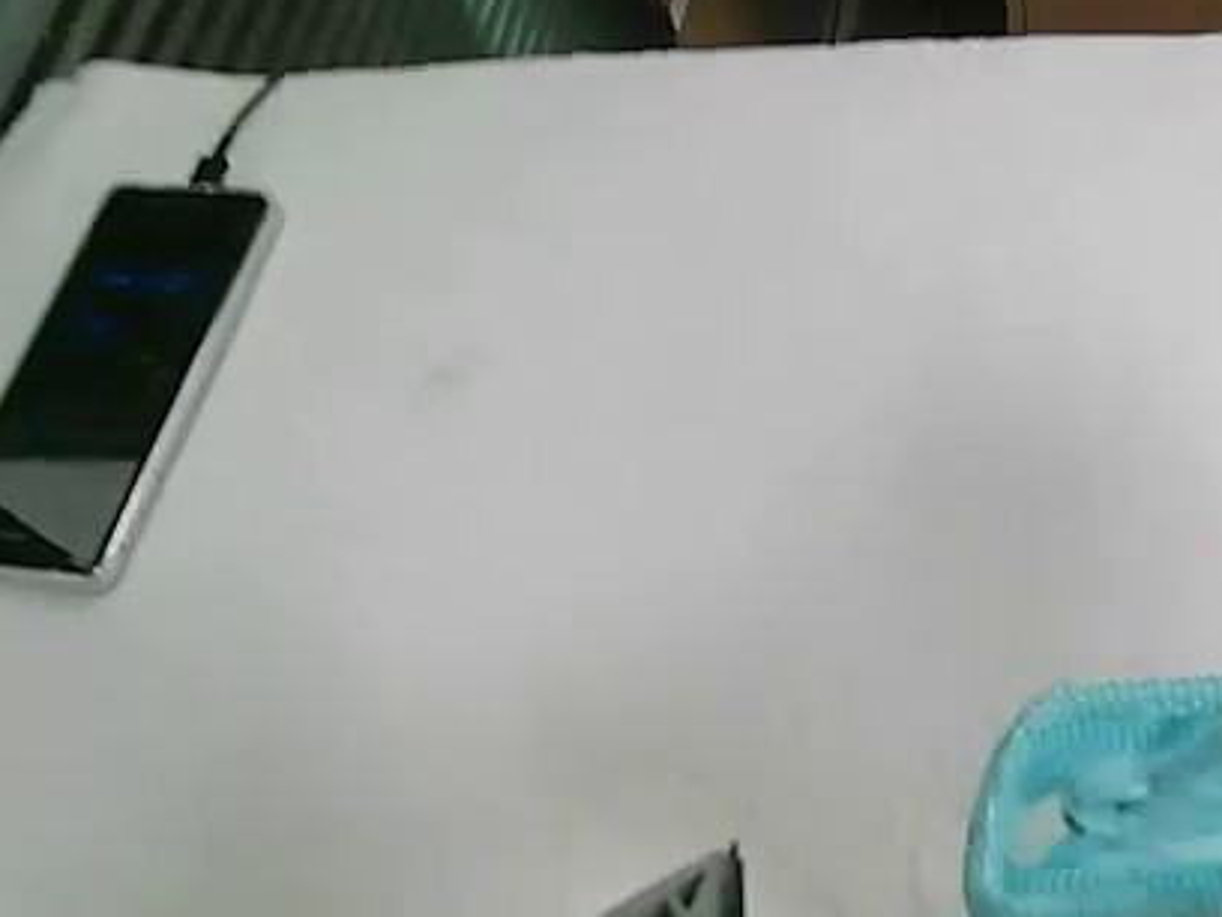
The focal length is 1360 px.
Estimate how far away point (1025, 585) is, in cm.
36.8
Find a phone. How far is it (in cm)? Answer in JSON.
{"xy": [94, 382], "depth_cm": 42.9}
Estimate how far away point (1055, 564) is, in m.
0.37
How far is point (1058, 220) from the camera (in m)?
0.40
